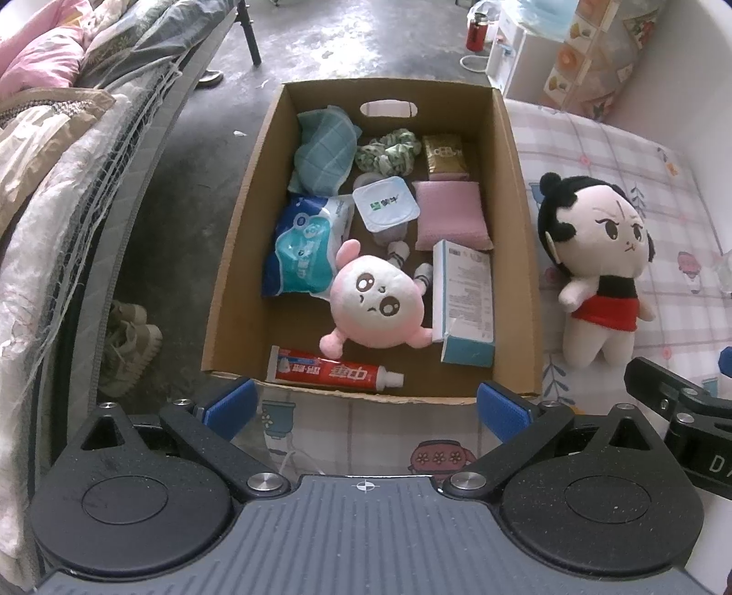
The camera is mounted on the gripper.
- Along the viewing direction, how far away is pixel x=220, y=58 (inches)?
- Approximately 47 in.
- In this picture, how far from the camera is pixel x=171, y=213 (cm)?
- Approximately 92 cm.
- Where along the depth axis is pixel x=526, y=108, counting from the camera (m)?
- Approximately 0.47 m.
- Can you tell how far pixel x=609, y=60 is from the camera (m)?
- Approximately 0.48 m.
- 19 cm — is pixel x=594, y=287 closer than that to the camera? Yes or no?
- No.
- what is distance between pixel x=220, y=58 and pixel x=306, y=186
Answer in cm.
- Approximately 142 cm.
